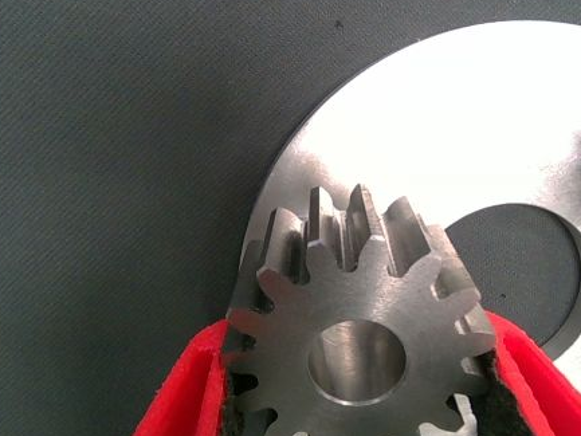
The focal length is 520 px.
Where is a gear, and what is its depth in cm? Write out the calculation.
Pixel: (392, 342)
Edges: (234, 294), (476, 362)
Apparent size = √((476 - 234)² + (362 - 294)²) = 251 px
True size ≈ 4.0 cm
Distance from the camera = focal length · true size / apparent size = 520 · 4.0 / 251 = 8.3 cm
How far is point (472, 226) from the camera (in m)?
0.13
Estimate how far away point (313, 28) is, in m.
0.12
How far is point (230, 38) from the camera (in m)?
0.12
